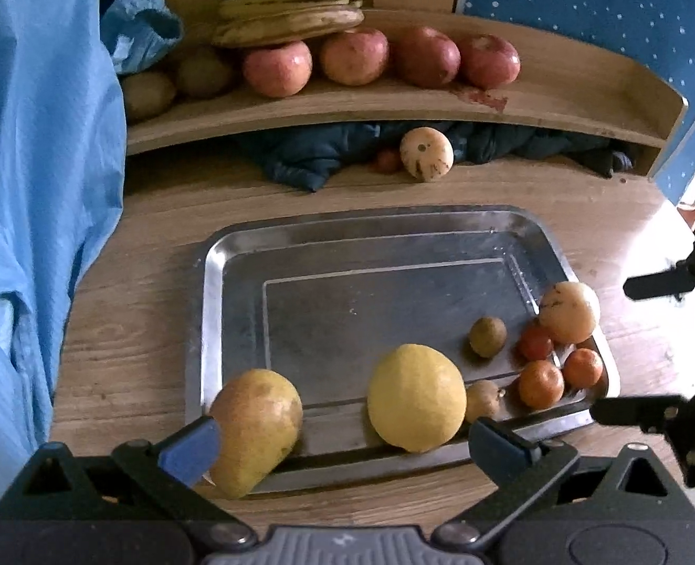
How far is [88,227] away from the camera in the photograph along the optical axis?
0.301m

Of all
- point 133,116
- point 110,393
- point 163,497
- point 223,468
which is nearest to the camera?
point 163,497

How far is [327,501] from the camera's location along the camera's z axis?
0.689ft

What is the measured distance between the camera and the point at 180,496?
0.219 feet

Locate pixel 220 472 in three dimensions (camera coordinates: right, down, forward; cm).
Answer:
(-7.0, 10.2, 18.6)

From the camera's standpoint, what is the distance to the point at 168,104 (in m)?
0.318

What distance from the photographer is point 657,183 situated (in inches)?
20.55

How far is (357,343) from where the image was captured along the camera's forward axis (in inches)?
10.70

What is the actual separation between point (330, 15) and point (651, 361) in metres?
0.411

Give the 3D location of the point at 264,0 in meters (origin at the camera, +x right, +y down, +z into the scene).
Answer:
(-0.071, -0.252, 0.272)

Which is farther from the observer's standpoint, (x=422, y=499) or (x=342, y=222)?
(x=342, y=222)

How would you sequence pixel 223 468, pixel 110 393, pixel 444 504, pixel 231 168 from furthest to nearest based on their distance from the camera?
pixel 231 168 → pixel 110 393 → pixel 444 504 → pixel 223 468

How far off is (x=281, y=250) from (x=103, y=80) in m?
0.218

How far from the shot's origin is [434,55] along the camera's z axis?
320 mm

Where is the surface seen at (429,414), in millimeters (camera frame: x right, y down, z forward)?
(45, 71, 200)

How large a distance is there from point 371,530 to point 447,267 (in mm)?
271

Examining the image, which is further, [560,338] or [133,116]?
[133,116]

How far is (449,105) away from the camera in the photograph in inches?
13.42

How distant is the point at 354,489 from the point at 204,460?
0.135m

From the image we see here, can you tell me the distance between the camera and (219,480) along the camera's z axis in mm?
185

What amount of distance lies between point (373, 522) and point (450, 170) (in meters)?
0.332

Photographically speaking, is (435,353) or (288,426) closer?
(288,426)

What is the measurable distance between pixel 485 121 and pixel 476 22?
0.430ft
